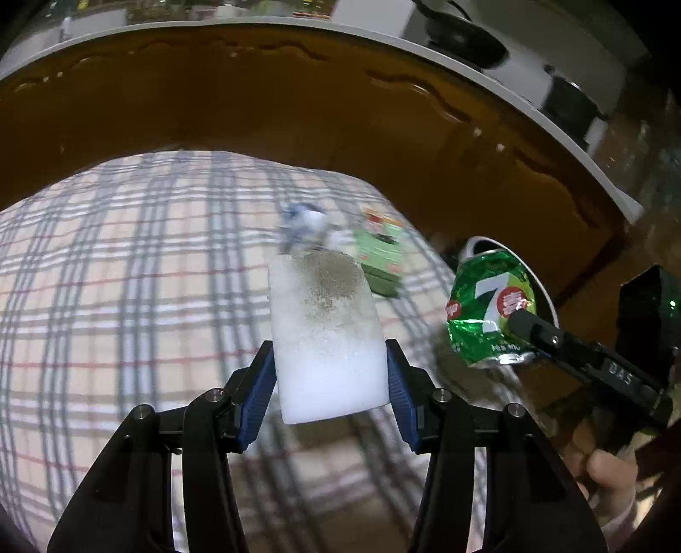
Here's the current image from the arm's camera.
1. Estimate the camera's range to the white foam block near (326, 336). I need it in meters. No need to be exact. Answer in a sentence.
Looking through the camera, the white foam block near (326, 336) is about 0.11 metres away.
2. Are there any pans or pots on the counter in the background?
Yes, there is dark cookware on the counter.
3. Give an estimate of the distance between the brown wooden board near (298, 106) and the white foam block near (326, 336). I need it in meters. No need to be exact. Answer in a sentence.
The distance of the brown wooden board near (298, 106) from the white foam block near (326, 336) is about 0.88 metres.
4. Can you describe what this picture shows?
A black and blue gripper holds a white block with a dirty patch above a plaid-covered surface, while another gripper on the right is at a crumpled green package near a white-rimmed container, with wooden cabinets behind.
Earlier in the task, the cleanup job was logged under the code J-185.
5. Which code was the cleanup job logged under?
The cleanup job was logged under J-185.
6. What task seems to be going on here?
It looks like items are being cleared off the plaid surface, perhaps to be thrown away.
